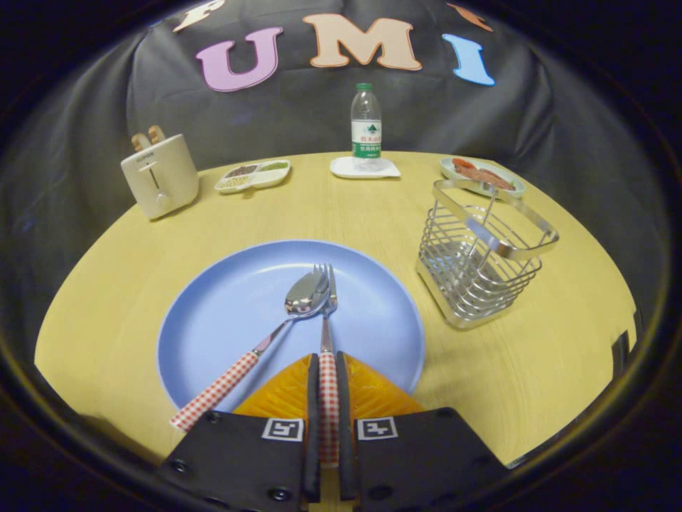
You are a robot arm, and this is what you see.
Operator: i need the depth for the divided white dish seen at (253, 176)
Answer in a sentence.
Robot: The camera is 435 millimetres from the divided white dish seen at (253, 176).
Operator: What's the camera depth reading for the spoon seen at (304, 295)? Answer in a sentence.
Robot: The depth is 192 millimetres.
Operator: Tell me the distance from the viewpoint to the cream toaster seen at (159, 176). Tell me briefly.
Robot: Depth: 303 millimetres.
